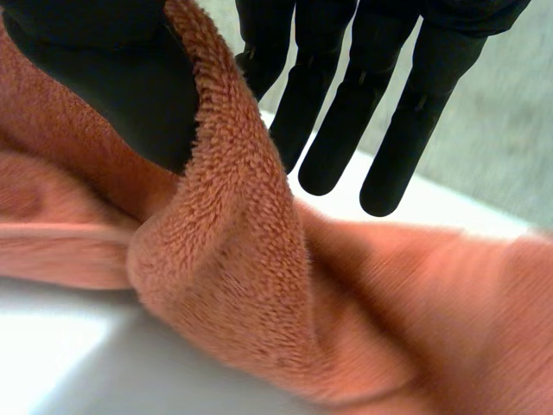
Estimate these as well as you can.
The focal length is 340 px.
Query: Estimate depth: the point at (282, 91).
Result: It's roughly 658 mm from the lens.
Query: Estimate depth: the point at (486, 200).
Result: It's roughly 610 mm from the lens.
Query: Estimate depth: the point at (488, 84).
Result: It's roughly 548 mm from the lens.
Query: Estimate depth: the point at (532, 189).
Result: It's roughly 580 mm from the lens.
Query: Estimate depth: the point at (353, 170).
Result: It's roughly 526 mm from the lens.
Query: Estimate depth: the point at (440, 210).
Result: It's roughly 491 mm from the lens.
